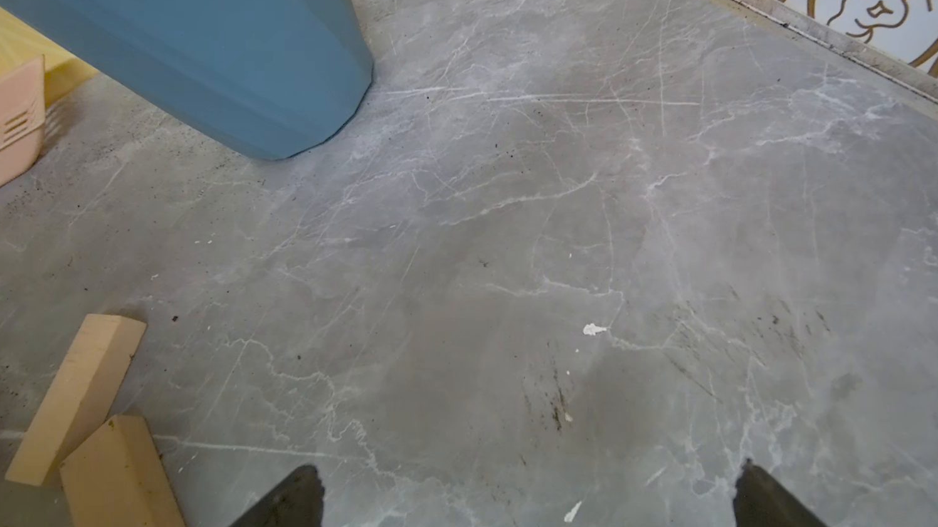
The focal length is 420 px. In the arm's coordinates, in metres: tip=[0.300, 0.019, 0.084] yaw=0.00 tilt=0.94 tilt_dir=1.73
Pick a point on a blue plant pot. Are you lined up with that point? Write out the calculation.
Blue plant pot: pixel (214, 17)
Where the gripper would land if lowered straight down: (562, 483)
Offset right in the image ~ -0.130 m
Offset up in the image ~ 0.163 m
Image right, in the arm's axes = (cos(yaw), sin(yaw)) = (cos(0.00), sin(0.00)) = (1.000, 0.000)
Image up, in the arm's axes = (-sin(yaw), cos(yaw)) = (0.000, 1.000)
Move = offset right * image right + offset up * image up = -0.130 * (1.000, 0.000) + 0.163 * (0.000, 1.000) = (-0.130, 0.163) m
Target = tip + move = (0.300, 0.019) + (-0.130, 0.163) = (0.170, 0.182) m
Distance to move = sqrt((-0.130)**2 + 0.163**2) = 0.208 m
Lined up (within 0.02 m)? 0.208 >= 0.02, so no
